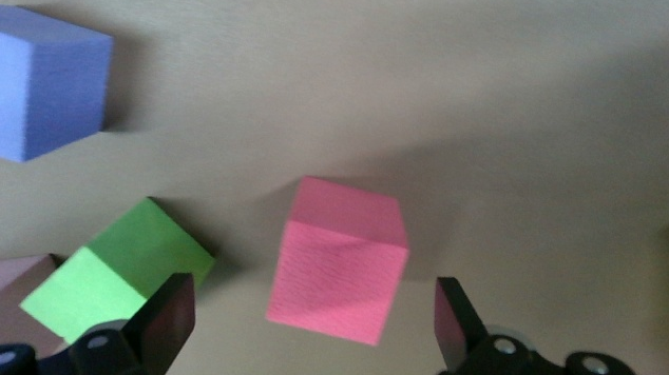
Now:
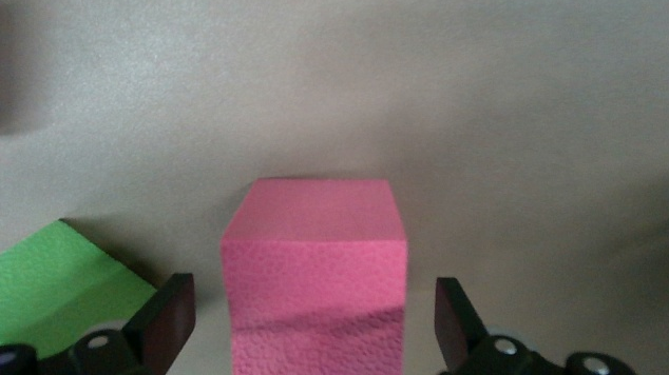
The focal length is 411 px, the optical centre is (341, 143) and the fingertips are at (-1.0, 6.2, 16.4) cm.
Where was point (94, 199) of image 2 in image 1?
[175, 183]
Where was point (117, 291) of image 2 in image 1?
[188, 256]
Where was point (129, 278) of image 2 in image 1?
[194, 247]
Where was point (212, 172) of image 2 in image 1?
[269, 166]
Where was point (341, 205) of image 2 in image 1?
[366, 214]
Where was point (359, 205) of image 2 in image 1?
[379, 215]
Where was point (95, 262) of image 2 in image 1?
[173, 233]
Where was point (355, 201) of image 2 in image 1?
[376, 211]
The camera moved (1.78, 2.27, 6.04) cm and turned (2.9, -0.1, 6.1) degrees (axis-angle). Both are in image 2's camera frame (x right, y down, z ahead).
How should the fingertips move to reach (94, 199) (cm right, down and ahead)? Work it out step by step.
In image 1: (175, 183)
Lens distortion: small
Corrected for the turn = (175, 183) rotated by (-2.9, 0.1, -6.1) degrees = (181, 222)
Disparity in x = 181 - 94 = 87 px
Pixels from centre = 181 - 341 = -160 px
Depth = (focal length × move right - pixels from centre × move ahead) / disparity = (411 × 1.78 - (-160) × 6.04) / 87 = (731.58 - (-966.4)) / 87 = 1697.98 / 87 = 19.5 cm
Right of the camera = (x - centre x) × depth / focal length = (94 - 341) × 19.5 / 411 = -11.7 cm
Down from the camera = (y - centre y) × depth / focal length = (199 - 143) × 19.5 / 411 = 2.7 cm
Offset = (right, down, depth) - fingertips = (-11.7, 2.7, 19.5) - (-1.0, 6.2, 16.4) = (-10.7, -3.5, 3.1) cm
Between the fingers? no
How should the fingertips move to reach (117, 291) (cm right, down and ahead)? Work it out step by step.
In image 1: (188, 256)
Lens distortion: small
Corrected for the turn = (188, 256) rotated by (-2.9, 0.1, -6.1) degrees = (201, 295)
Disparity in x = 201 - 117 = 84 px
Pixels from centre = 201 - 341 = -140 px
Depth = (focal length × move right - pixels from centre × move ahead) / disparity = (411 × 1.78 - (-140) × 6.04) / 84 = (731.58 - (-845.6)) / 84 = 1577.18 / 84 = 18.8 cm
Right of the camera ≈ -10.4 cm
Down from the camera ≈ 6.9 cm
Offset = (right, down, depth) - fingertips = (-10.4, 6.9, 18.8) - (-1.0, 6.2, 16.4) = (-9.4, 0.7, 2.4) cm
Between the fingers? no
